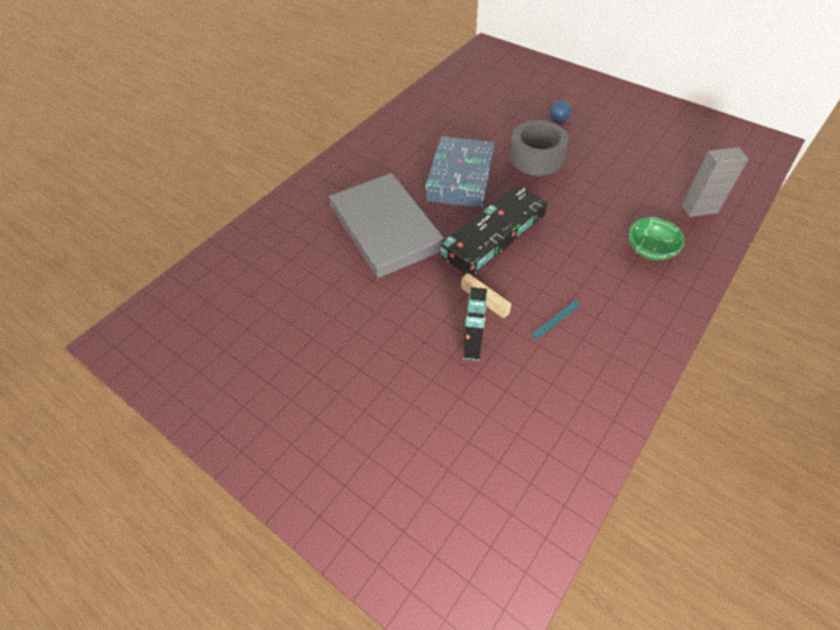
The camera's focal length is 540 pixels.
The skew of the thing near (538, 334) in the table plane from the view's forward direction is 52 deg.
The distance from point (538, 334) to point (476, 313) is 14.4 cm.
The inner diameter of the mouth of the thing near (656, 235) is 8.1 cm.
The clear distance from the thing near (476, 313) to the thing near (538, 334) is 7.4 cm.
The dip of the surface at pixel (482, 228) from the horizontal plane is 0 deg.
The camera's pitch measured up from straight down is 36 deg.
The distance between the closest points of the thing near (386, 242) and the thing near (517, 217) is 0.6 cm.
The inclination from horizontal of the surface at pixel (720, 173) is 90 deg.
